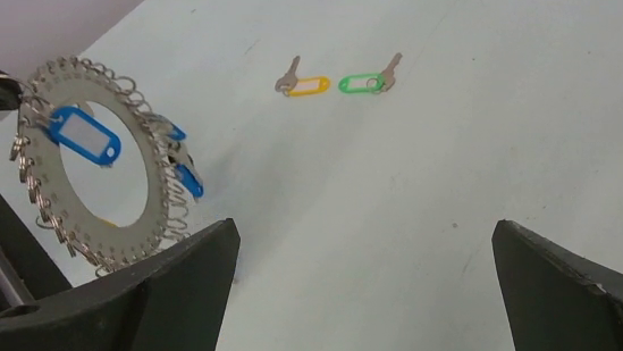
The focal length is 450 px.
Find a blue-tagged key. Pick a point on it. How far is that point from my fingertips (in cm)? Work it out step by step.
Where the fingertips would meet: pixel (364, 231), depth ≈ 14.9 cm
Blue-tagged key: pixel (74, 130), depth ≈ 25.8 cm
Ahead = object depth - fingertip depth = 25.8 - 14.9 = 10.9 cm
Right of the fingertips ≈ -17.2 cm
Down from the fingertips ≈ -4.7 cm
Total distance = √(ahead² + right² + down²) = √(10.9² + (-17.2)² + (-4.7)²) = 20.9 cm
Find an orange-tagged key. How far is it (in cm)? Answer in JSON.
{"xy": [309, 86], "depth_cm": 47.9}
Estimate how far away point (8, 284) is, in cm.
43.7
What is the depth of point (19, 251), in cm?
46.3
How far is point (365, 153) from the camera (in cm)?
41.8
